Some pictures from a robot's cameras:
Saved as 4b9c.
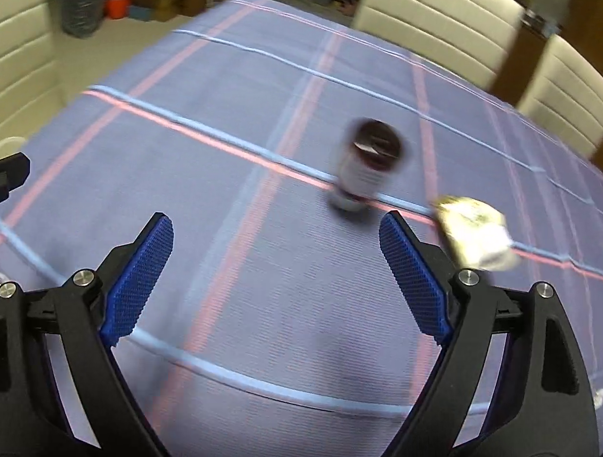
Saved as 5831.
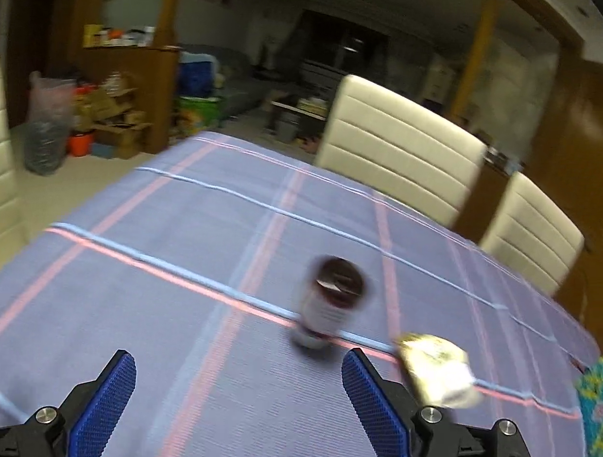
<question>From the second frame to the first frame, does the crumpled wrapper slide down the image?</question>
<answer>No</answer>
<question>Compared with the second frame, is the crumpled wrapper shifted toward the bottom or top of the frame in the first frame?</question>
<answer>Top</answer>
